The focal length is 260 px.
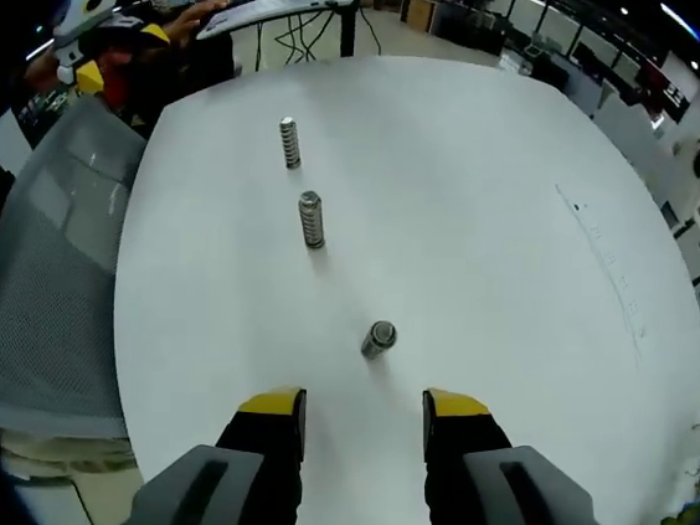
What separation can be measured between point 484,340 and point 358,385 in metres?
0.11

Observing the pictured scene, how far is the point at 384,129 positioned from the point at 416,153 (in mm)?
57

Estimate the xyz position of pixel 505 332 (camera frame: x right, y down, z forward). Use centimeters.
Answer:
(13.1, 5.7, 18.8)

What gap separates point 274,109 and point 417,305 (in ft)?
1.08

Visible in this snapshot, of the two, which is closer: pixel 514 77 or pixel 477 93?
pixel 477 93

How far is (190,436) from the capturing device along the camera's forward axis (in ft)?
0.46

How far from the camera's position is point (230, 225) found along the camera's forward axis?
0.23 metres

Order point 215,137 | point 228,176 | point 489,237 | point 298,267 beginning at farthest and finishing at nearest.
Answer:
1. point 215,137
2. point 228,176
3. point 489,237
4. point 298,267

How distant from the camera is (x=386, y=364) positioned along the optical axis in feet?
0.58

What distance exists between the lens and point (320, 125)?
0.993ft

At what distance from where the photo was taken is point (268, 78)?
15.29 inches

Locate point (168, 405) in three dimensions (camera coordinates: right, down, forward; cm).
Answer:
(-14.8, 11.1, 15.0)

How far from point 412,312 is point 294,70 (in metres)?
0.49

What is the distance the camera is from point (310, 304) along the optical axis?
0.643 ft

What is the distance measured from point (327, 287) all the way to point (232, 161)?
19.5 centimetres

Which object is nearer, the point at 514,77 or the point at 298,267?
the point at 298,267

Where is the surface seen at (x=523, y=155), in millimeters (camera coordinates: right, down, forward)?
(253, -163, 305)

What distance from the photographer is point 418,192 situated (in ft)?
0.83

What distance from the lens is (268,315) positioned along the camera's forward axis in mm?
190

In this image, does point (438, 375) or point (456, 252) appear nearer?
point (438, 375)

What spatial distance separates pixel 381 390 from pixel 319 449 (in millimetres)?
62

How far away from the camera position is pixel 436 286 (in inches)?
8.11

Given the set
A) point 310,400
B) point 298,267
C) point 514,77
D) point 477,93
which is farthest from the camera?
point 514,77
